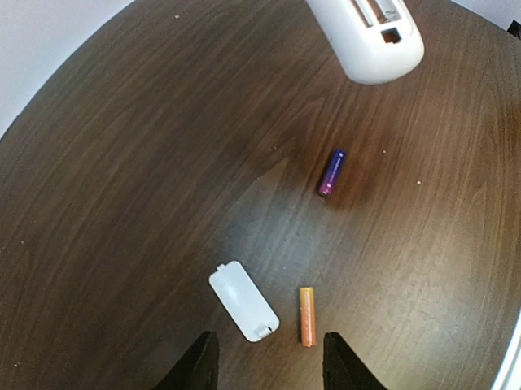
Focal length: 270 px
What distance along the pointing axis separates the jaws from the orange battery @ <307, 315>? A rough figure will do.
7 cm ahead.
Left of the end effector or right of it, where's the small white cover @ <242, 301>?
Pretty sure it's left.
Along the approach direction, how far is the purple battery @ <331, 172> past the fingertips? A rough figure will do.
About 15 cm.
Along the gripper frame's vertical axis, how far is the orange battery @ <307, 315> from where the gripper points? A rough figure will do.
The TCP, moving up or down in the end effector's frame to center on the orange battery @ <307, 315>, needs to go 6 cm down.
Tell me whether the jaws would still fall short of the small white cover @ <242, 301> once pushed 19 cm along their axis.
No
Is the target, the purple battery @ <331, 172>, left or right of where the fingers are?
Right!
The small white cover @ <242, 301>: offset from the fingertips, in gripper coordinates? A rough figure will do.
Go 2 cm to the left, 6 cm down and 8 cm forward.
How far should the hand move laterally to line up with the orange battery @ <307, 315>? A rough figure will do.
Something like 3 cm to the right.
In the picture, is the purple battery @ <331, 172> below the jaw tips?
No.
